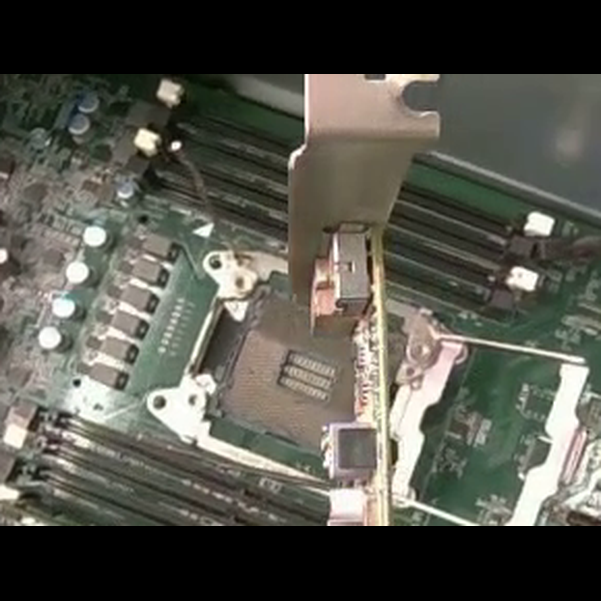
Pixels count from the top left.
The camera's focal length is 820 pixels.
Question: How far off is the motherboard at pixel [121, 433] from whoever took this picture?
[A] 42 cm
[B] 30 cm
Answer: B

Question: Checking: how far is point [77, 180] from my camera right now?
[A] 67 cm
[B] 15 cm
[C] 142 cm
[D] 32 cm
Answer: D

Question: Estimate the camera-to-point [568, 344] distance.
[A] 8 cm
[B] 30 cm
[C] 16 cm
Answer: B

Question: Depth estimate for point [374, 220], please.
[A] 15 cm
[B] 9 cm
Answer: A

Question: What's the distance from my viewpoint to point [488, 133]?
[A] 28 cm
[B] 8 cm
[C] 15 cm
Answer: A

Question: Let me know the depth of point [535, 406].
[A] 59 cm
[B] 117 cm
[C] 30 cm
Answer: C

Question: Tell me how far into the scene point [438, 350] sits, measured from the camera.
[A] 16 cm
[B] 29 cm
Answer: B

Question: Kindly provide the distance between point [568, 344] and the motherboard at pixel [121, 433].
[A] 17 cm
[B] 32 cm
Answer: A

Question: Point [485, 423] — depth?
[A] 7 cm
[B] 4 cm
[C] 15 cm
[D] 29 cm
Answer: D

